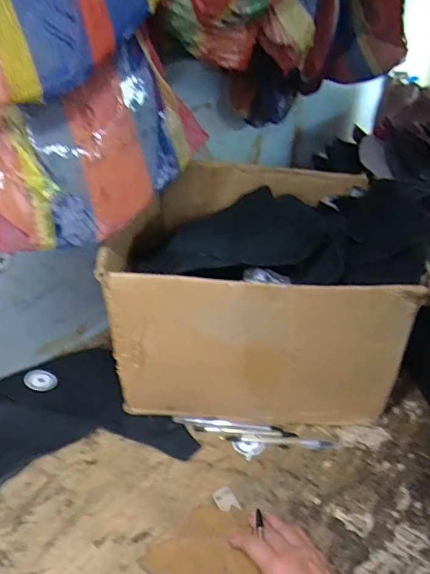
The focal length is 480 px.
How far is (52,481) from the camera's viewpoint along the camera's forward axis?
568mm

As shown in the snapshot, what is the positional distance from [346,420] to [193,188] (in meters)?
0.425

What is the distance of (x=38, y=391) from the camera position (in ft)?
2.269

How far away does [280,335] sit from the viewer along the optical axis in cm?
53.4

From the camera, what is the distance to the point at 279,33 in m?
0.651

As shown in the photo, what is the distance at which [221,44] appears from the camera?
24.25 inches

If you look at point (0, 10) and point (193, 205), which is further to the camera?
point (193, 205)

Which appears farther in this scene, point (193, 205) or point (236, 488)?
point (193, 205)

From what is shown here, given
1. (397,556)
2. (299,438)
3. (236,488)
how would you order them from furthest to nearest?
1. (299,438)
2. (236,488)
3. (397,556)

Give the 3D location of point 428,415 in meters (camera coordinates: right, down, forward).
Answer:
(0.294, 0.178, 0.648)

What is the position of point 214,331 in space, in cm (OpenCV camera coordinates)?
(-0.1, 5.1, 53.7)

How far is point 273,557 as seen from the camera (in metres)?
0.440

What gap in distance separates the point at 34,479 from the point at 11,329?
21.7 cm

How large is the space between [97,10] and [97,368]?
0.489 metres

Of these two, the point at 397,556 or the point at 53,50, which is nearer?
the point at 53,50

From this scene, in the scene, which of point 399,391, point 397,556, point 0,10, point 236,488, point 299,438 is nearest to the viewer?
point 0,10

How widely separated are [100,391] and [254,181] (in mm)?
408

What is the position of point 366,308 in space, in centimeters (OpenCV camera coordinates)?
(16.0, 2.4, 50.7)

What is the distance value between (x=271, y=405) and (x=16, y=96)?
0.444 m

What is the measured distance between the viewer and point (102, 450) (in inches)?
23.83

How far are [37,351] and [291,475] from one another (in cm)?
41.7

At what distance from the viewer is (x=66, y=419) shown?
656mm

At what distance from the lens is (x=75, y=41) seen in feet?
1.407
